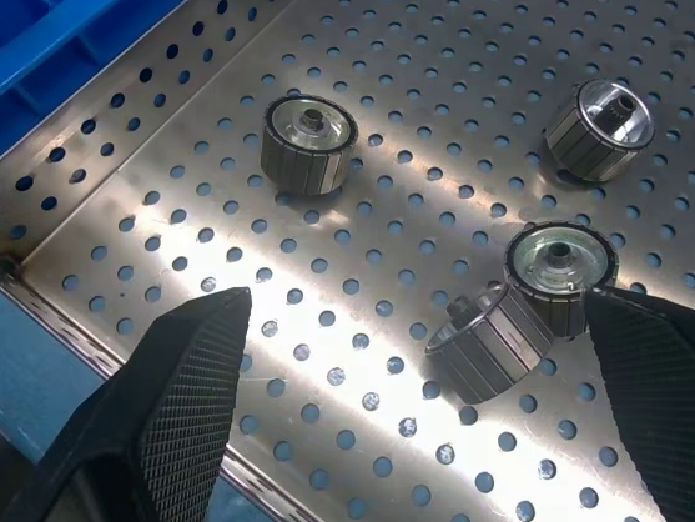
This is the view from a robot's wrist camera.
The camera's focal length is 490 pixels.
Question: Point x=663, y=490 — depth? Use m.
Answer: approx. 0.077 meters

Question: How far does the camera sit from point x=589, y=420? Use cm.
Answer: approx. 18.1 centimeters

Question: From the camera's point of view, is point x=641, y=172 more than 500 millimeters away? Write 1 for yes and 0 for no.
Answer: 0

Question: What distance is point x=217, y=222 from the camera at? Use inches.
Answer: approx. 8.4 inches

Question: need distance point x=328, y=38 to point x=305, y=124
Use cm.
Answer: approx. 7.4 centimeters

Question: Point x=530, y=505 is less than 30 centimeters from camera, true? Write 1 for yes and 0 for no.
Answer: 1

